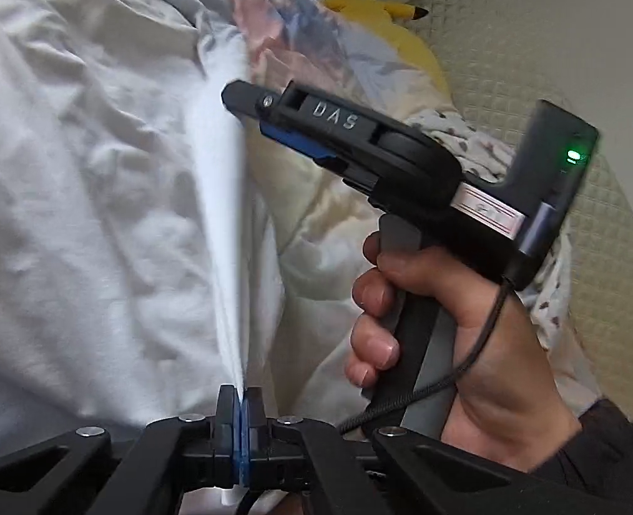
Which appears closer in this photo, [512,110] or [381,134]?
[381,134]

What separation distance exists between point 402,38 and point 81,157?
1.03m

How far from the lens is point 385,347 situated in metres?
0.22

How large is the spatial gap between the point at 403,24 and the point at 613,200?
2.573 ft

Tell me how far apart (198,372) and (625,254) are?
1.41 m

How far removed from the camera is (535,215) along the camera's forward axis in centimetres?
18.3

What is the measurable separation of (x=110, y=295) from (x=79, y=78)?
0.431ft

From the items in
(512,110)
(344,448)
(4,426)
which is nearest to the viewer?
(344,448)

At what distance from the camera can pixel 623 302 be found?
1.19 m

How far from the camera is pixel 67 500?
6.2cm

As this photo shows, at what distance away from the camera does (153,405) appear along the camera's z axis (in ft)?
0.52

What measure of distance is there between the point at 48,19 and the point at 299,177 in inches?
9.79

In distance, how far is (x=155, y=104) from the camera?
0.28m

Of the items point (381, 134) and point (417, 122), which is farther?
point (417, 122)

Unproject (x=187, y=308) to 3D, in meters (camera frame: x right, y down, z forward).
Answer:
(-0.055, 0.022, 0.194)

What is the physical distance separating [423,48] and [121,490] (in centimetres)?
116.9

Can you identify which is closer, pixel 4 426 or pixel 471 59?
pixel 4 426

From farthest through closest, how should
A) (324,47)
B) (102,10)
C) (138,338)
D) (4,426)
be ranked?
(324,47) → (102,10) → (138,338) → (4,426)

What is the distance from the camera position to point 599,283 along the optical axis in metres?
1.21

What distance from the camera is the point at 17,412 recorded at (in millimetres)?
126

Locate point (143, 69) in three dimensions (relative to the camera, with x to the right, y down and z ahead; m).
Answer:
(-0.117, -0.136, 0.299)

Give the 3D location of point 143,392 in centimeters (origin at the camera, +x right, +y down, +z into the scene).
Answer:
(-6.3, 4.9, 15.9)

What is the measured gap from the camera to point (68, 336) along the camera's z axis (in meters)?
0.15
